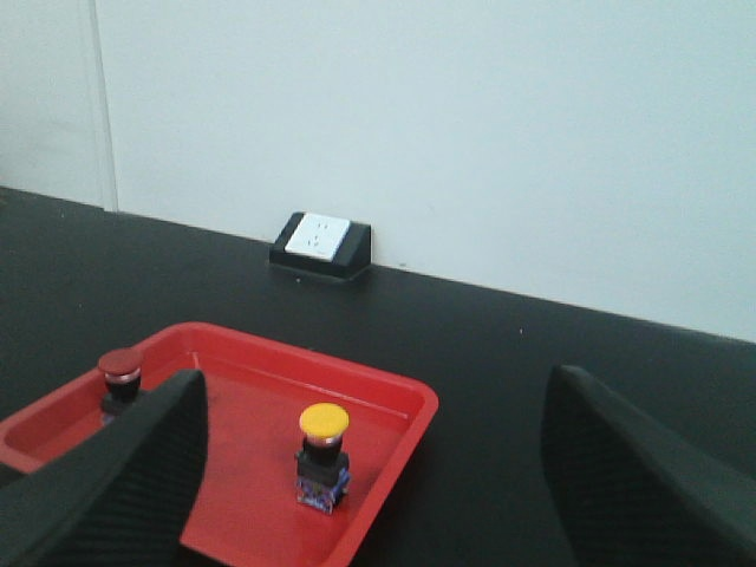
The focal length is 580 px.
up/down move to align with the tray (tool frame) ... 279 mm down.
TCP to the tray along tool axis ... 255 mm.
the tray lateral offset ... 97 mm left.
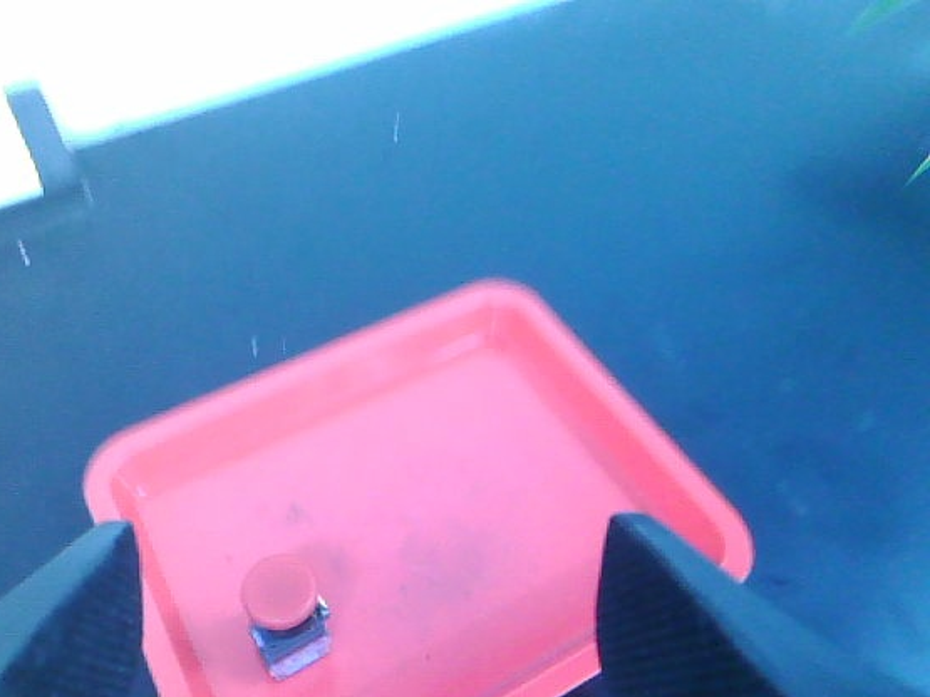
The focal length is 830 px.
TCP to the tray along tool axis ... 383 mm.
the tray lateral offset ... 50 mm right.
